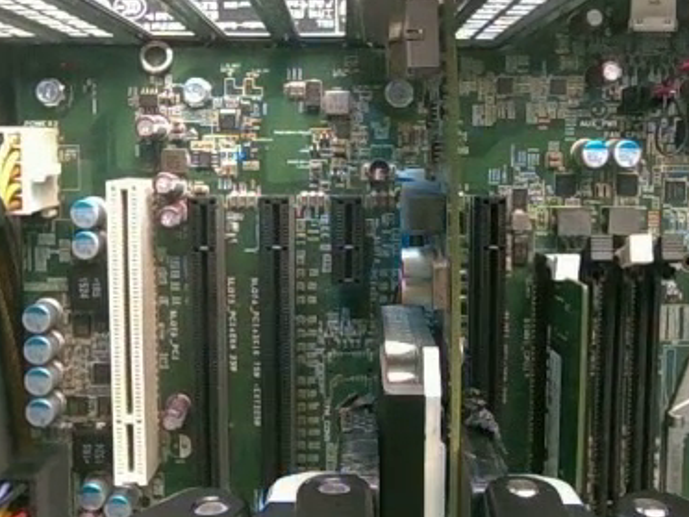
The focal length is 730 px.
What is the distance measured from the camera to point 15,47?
0.21 meters

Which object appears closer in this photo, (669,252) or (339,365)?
(669,252)

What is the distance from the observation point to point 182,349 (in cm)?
22.0

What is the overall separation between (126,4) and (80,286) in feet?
0.29

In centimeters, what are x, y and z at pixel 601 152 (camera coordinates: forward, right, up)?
(20.4, 7.4, 3.0)

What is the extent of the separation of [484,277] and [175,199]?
0.301 feet

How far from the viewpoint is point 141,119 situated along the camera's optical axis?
21.0 centimetres

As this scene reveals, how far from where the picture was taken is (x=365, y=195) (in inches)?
8.41

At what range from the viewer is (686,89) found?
0.20 meters

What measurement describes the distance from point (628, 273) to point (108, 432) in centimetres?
15.9

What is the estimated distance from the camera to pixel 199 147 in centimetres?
21.2

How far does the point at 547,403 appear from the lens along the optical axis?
0.690 ft

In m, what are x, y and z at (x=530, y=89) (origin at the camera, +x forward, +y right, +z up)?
(0.209, 0.055, 0.049)

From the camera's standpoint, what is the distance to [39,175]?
0.20 meters

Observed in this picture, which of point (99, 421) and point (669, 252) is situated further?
point (99, 421)

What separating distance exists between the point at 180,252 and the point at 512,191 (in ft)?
0.32

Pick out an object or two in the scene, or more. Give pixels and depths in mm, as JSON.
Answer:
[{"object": "gpu", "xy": [415, 421], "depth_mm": 119}, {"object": "motherboard", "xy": [308, 290], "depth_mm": 218}]
